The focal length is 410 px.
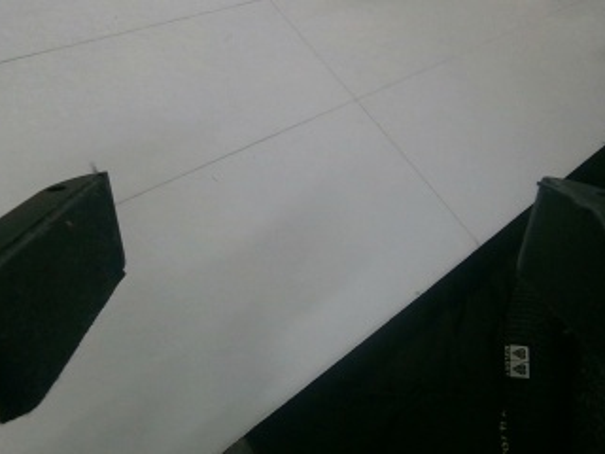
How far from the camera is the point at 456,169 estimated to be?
24.0 cm

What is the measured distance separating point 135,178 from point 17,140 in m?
0.052

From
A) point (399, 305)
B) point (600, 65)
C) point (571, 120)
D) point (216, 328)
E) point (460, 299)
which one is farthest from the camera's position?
point (600, 65)

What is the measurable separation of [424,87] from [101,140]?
7.67 inches

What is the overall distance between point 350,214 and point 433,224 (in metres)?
0.047

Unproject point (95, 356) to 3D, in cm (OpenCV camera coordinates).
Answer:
(-7.6, 4.7, 14.7)

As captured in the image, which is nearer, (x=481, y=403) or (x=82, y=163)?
(x=82, y=163)

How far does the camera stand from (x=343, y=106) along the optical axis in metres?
0.238

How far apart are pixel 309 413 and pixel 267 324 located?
38 millimetres

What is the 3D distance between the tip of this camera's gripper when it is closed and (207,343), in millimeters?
83

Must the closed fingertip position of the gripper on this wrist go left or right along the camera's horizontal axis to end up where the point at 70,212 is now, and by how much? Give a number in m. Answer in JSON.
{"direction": "left", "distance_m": 0.042}

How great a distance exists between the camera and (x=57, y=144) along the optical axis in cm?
18.0

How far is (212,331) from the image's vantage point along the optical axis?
0.163 m

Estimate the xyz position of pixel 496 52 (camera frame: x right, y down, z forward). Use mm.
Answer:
(143, -129, 305)

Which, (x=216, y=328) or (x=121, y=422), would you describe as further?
(x=216, y=328)

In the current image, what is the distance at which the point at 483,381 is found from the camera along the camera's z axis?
22.7cm

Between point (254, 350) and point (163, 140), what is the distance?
0.352 feet

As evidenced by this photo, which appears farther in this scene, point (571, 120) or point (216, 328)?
point (571, 120)

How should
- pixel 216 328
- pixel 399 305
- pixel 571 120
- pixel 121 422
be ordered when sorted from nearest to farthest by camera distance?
pixel 121 422
pixel 216 328
pixel 399 305
pixel 571 120

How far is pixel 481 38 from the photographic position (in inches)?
12.10

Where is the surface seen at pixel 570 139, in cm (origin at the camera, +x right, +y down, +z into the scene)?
(18.2, -6.0, 28.2)

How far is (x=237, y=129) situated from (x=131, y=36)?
0.262 feet

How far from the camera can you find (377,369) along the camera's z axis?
0.181 metres

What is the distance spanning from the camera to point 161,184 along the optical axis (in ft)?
0.607

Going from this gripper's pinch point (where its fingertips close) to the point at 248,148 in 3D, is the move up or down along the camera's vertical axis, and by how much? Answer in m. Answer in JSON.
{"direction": "up", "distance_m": 0.035}

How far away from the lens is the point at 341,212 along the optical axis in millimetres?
205

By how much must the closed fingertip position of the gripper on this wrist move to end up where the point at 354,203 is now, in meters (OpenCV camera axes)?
(0.024, -0.007, 0.102)
